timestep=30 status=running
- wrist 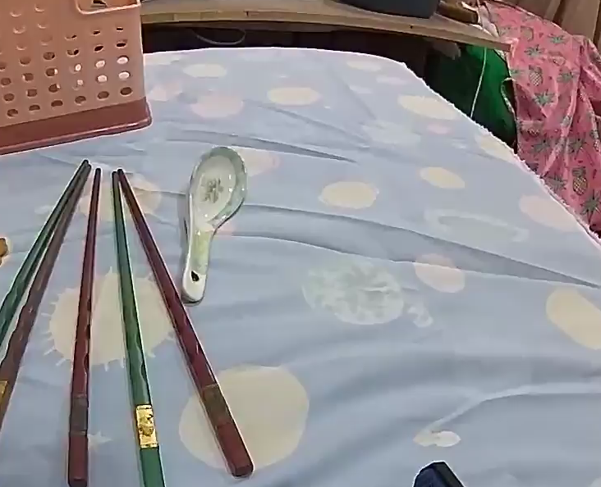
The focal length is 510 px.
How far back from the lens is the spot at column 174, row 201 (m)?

0.312

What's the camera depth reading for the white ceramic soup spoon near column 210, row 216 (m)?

0.299

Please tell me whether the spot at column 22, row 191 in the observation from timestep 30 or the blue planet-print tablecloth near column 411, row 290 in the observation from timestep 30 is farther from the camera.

spot at column 22, row 191 in the observation from timestep 30

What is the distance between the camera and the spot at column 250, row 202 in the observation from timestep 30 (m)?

0.319

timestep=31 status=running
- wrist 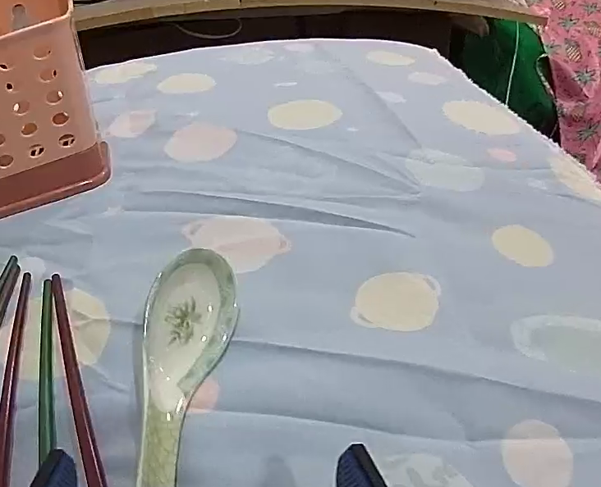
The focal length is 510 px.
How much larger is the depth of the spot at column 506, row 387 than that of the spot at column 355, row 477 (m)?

0.078

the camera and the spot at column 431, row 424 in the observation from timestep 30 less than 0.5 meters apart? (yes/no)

yes

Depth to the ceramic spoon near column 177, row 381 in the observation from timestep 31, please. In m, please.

0.178

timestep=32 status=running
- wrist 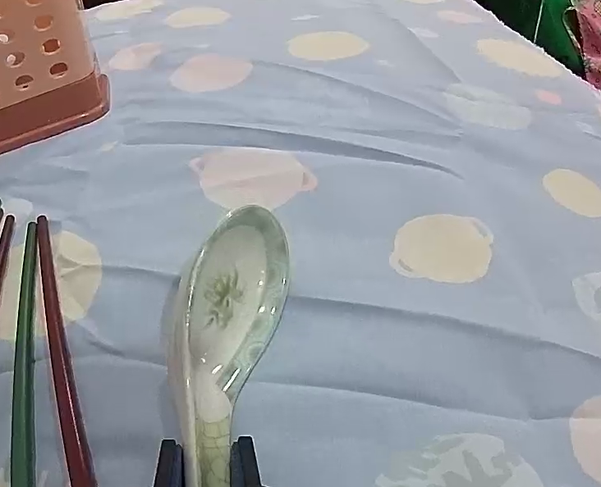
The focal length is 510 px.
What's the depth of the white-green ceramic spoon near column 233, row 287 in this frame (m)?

0.159

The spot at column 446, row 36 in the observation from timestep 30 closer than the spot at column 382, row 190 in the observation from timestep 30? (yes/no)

no

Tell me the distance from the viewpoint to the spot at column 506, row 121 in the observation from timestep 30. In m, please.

1.013

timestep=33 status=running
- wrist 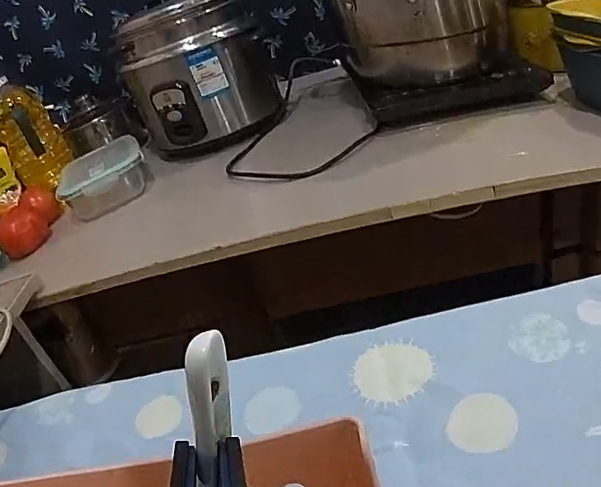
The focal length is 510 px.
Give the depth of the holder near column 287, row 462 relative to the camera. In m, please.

0.177

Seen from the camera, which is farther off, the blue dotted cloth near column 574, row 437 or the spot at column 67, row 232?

spot at column 67, row 232

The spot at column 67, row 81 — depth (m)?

1.065

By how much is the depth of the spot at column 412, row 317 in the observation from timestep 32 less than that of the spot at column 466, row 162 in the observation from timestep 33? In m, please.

0.417

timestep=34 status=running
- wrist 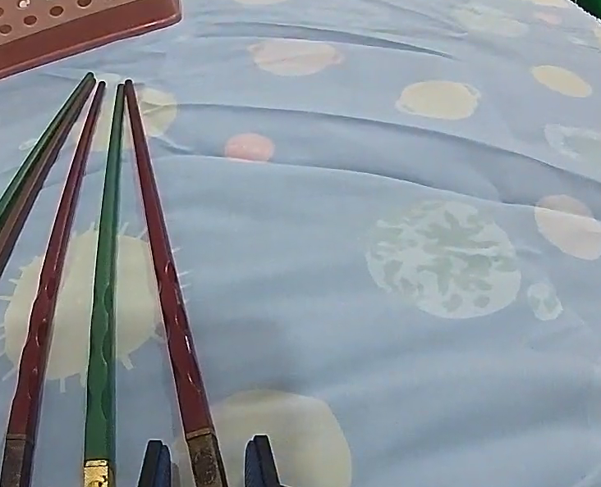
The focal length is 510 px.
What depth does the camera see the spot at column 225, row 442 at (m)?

0.123

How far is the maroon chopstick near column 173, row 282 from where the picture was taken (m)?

0.158

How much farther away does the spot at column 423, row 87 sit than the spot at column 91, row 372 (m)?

0.099

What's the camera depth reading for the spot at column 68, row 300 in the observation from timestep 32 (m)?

0.160

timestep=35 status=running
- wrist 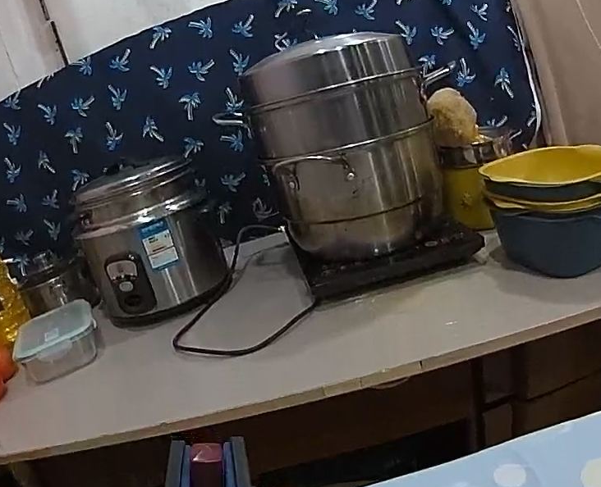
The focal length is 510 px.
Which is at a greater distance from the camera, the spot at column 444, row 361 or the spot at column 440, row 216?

spot at column 440, row 216

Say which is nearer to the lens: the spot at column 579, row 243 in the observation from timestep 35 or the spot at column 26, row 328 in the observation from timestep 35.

spot at column 579, row 243 in the observation from timestep 35

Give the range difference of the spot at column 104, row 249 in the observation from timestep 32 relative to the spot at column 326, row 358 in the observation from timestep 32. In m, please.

0.033

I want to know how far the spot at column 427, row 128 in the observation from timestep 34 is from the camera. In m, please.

0.211

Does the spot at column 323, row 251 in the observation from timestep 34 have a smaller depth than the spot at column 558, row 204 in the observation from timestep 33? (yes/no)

yes

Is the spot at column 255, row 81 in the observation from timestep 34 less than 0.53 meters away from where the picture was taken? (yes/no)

yes

